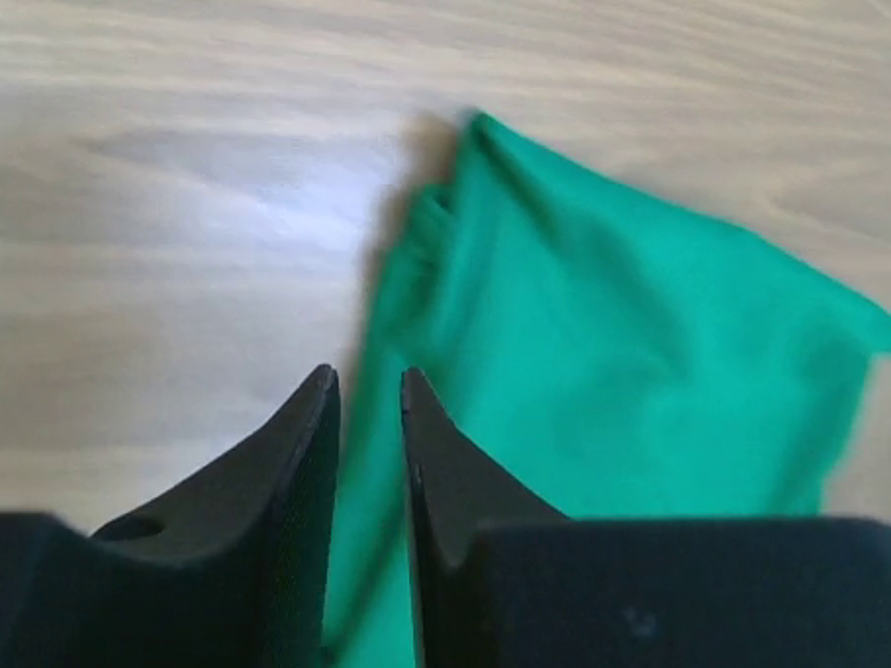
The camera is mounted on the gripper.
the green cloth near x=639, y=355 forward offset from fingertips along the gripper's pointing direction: 9 cm
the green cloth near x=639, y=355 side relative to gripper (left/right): right
